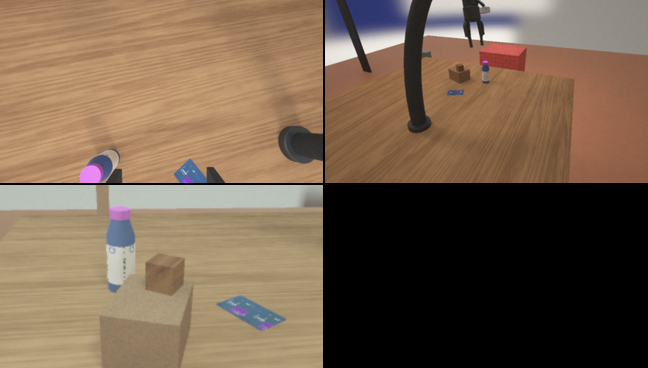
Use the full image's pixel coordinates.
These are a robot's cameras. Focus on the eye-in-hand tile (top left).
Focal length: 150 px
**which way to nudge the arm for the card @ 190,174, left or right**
Right, no doubt.

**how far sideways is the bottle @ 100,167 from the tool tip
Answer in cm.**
Roughly 9.9 centimeters to the left for the bottle @ 100,167.

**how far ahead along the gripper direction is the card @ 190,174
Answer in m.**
0.223 meters.

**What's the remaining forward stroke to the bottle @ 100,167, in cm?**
Approximately 10.4 centimeters.

